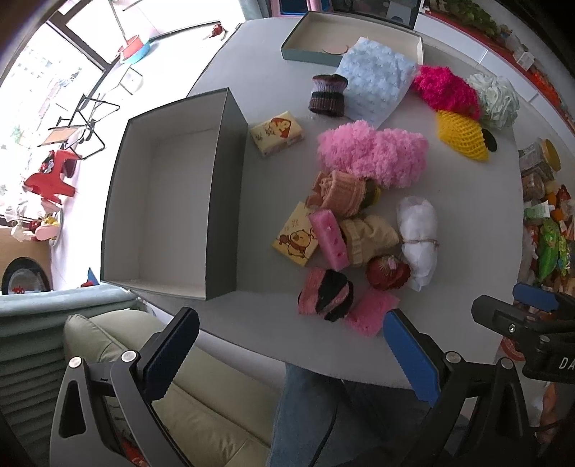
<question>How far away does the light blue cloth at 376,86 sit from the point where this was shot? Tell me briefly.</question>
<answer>30.6 cm, roughly.</answer>
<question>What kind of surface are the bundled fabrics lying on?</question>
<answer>A pale, smooth tabletop</answer>
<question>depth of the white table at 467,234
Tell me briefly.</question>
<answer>That's 27.6 cm.</answer>
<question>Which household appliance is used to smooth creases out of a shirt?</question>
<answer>An iron</answer>
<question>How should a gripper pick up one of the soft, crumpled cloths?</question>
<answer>Pinch a raised fold gently and lift slowly so that it doesn't snag neighbouring items.</answer>
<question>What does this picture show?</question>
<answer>It is a wide-angle view from above of crumpled and rolled colourful cloths and an empty grey bin on a pale table, with black gripper parts at the edges and a cluttered room around it.</answer>
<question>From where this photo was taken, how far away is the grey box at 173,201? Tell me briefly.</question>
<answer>It's 32.8 cm away.</answer>
